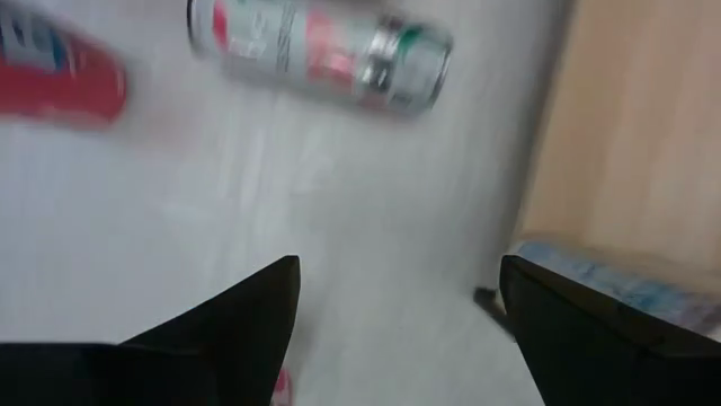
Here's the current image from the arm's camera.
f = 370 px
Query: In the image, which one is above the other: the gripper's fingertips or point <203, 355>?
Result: the gripper's fingertips
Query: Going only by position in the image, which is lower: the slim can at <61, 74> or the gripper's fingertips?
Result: the gripper's fingertips
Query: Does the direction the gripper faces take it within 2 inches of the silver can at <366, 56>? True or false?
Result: false
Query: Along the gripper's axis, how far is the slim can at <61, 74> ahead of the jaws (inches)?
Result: 4.4 inches
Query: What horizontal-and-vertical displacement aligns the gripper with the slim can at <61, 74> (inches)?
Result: left 6.9 inches / up 2.2 inches
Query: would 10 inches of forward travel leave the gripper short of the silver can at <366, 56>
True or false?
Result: false
